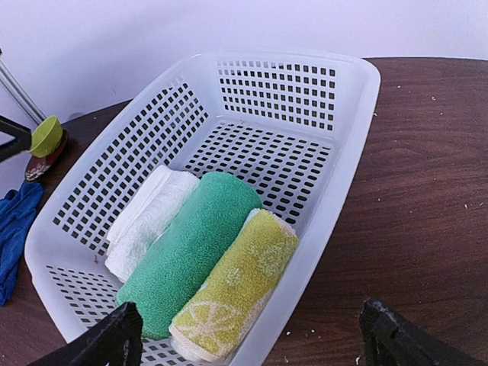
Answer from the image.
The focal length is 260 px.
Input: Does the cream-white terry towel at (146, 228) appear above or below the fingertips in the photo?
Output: In the photo, the cream-white terry towel at (146, 228) is above the fingertips.
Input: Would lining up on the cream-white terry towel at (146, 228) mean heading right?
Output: No
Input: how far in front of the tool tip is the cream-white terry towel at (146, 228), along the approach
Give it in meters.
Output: 0.135 meters ahead.
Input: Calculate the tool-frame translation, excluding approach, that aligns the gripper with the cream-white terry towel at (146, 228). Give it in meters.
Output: It's 0.100 meters to the left and 0.050 meters down.
